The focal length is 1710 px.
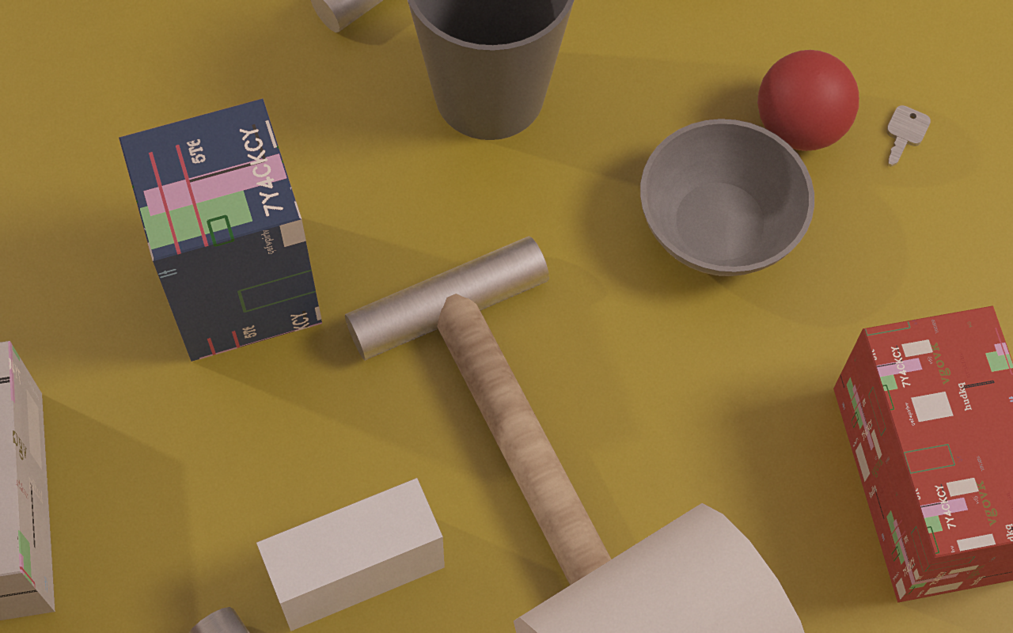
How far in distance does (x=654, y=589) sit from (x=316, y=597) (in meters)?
0.418

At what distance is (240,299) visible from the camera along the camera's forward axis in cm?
87.7

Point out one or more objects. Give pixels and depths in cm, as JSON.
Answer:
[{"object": "box", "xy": [935, 448], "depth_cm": 82.3}, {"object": "hammer", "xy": [491, 382], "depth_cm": 89.3}]

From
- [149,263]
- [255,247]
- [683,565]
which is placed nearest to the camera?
[683,565]

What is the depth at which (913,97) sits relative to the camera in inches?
39.41

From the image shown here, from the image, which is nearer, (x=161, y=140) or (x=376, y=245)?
(x=161, y=140)

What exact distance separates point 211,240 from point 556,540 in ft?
0.750

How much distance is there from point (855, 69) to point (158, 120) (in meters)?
0.409

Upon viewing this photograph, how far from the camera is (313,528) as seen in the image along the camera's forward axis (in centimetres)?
83.0

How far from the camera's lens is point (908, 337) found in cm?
84.8

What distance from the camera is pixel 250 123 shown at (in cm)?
84.5

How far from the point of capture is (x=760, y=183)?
0.964 metres

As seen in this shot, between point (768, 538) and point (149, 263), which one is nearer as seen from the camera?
point (768, 538)

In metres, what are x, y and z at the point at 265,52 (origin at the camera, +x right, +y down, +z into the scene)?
(-0.142, -0.156, 1.007)

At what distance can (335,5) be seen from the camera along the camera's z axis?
993 millimetres

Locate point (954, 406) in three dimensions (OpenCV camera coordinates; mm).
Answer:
(219, 44, 833)

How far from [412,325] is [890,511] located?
0.266 m

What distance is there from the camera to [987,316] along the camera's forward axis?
33.60 inches
